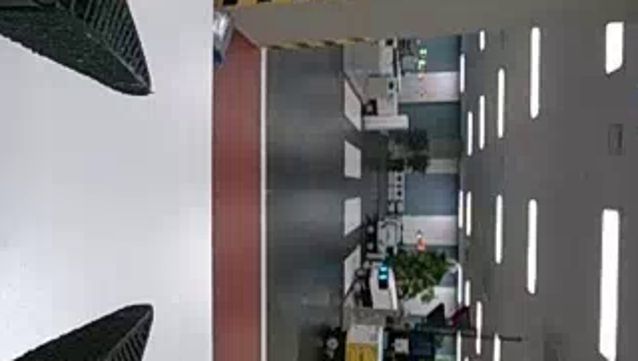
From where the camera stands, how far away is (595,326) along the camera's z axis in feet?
12.671

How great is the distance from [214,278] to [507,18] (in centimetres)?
220.6

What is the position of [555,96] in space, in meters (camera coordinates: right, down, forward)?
(2.825, -1.000, 5.174)

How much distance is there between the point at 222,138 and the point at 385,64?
644.7cm

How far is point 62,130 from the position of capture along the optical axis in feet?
1.062

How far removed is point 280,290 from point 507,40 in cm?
666.0

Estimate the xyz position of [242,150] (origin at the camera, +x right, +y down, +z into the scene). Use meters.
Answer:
(-0.498, -0.192, 2.824)

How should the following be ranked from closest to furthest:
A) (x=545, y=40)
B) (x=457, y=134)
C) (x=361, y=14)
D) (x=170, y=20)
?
(x=170, y=20)
(x=361, y=14)
(x=545, y=40)
(x=457, y=134)

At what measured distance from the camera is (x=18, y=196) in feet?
0.943

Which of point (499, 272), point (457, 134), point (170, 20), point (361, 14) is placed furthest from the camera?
point (457, 134)

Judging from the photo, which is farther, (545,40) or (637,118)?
(545,40)

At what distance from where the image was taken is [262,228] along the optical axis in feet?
10.386

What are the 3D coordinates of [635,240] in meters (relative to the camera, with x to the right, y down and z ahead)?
(2.389, 0.453, 3.214)

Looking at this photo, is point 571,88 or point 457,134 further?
point 457,134

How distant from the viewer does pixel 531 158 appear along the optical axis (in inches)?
243.77

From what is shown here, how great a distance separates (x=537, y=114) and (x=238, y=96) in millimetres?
4716

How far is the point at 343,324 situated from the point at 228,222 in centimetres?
438.2

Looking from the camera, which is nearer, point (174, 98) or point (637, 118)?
point (174, 98)

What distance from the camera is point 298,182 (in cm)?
412.9

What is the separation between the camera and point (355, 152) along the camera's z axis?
796.7 cm

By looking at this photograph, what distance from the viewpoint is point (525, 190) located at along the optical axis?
6.486 meters

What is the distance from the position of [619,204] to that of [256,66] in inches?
120.80

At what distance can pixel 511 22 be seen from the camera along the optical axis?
250.3 centimetres
